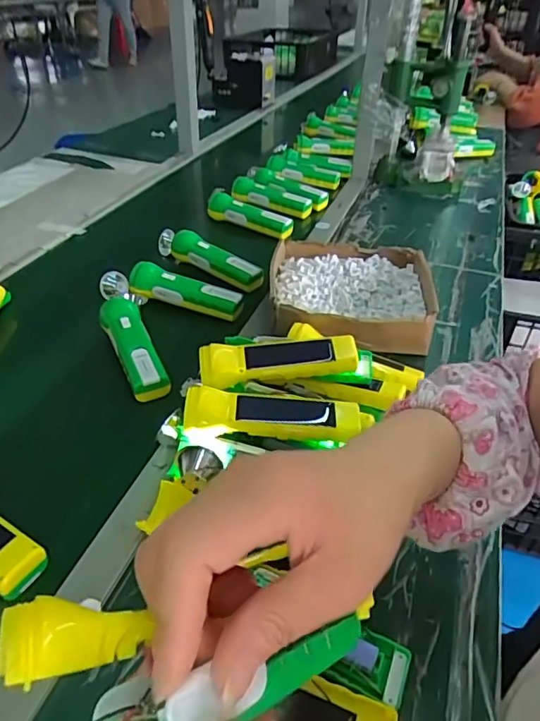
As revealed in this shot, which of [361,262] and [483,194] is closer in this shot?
[361,262]

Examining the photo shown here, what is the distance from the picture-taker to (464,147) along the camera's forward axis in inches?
54.89

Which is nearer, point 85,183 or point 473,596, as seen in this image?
point 473,596

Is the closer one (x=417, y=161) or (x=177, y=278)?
(x=177, y=278)

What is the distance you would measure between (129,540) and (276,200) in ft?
2.520

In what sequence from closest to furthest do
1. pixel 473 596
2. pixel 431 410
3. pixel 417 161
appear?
pixel 431 410 → pixel 473 596 → pixel 417 161

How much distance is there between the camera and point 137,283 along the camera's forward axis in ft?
2.450

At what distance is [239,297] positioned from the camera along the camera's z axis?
713mm

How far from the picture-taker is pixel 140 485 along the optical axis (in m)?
0.496

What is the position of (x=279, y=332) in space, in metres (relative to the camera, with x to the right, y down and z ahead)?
(0.013, -0.037, 0.680)

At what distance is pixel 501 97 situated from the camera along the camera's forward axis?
81.88 inches

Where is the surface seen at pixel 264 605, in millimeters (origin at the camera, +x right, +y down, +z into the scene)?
(-2, 90, 187)

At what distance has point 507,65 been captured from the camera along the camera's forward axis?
2226mm

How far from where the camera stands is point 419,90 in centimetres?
119.5

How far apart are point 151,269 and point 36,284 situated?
20.6 cm

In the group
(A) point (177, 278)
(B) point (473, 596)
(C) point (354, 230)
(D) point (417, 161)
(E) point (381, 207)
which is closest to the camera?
(B) point (473, 596)

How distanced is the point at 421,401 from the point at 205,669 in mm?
197

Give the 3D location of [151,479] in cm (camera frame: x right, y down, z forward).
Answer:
(-11.6, 11.7, 50.1)

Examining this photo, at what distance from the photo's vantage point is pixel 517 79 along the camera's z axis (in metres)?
2.150

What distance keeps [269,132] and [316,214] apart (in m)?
0.910

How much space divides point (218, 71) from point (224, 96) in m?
0.080

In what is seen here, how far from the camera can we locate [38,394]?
2.268ft

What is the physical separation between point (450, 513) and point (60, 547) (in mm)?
401
